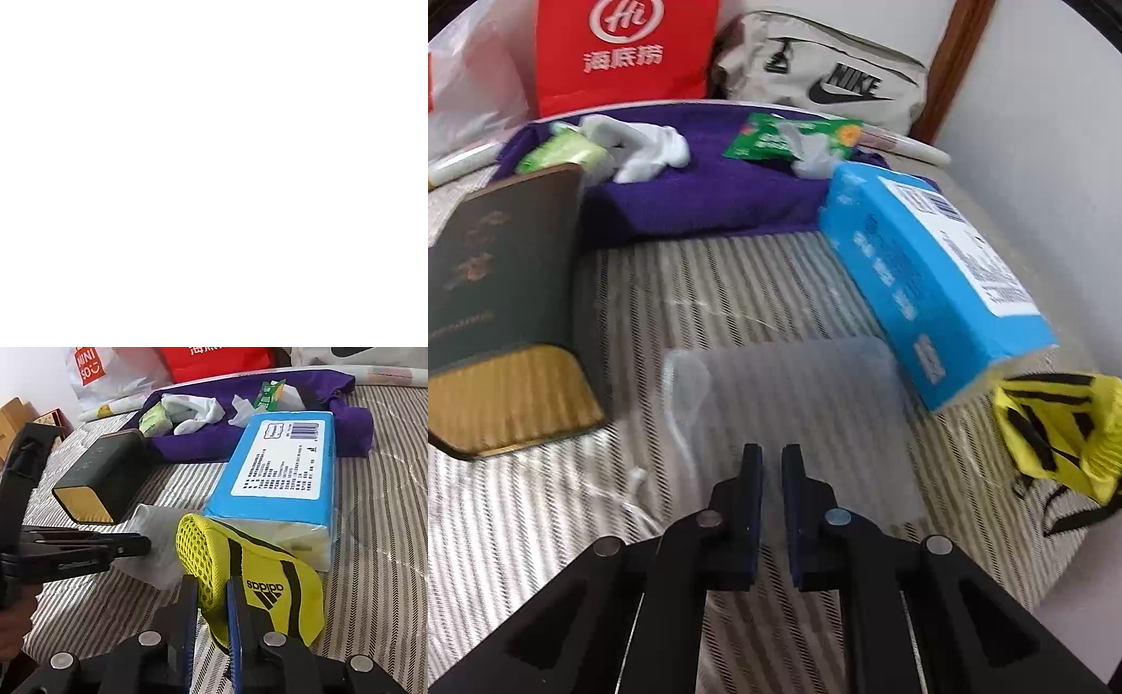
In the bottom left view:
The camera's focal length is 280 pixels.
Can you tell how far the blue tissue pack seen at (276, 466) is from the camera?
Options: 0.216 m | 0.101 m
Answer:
0.216 m
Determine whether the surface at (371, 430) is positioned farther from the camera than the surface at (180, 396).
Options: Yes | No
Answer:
No
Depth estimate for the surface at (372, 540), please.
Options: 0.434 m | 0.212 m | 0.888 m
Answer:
0.212 m
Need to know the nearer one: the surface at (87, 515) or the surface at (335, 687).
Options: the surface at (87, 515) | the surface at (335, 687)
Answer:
the surface at (335, 687)
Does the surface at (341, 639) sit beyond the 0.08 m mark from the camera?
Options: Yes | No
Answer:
Yes
